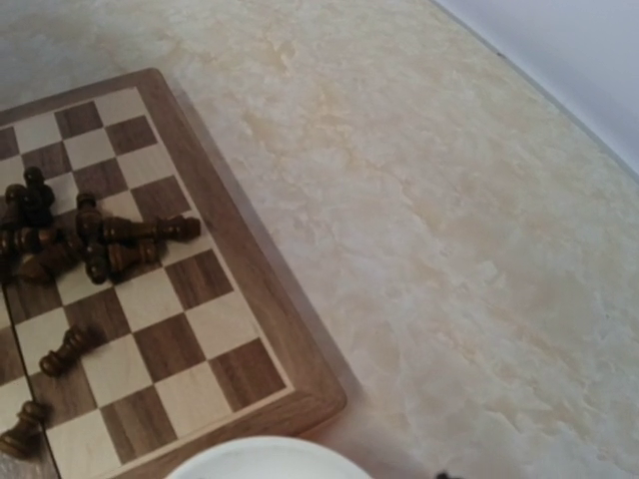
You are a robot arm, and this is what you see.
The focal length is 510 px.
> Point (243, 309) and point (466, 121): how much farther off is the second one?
Roughly 15.1 cm.
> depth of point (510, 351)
Roughly 30.7 cm.
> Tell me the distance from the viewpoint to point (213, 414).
Roughly 23.9 cm.
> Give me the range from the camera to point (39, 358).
Roughly 24.0 cm.
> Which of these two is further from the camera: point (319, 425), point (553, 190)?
Point (553, 190).
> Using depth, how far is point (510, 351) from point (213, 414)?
Roughly 18.7 cm.
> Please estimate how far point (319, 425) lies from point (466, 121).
Roughly 29.3 cm.
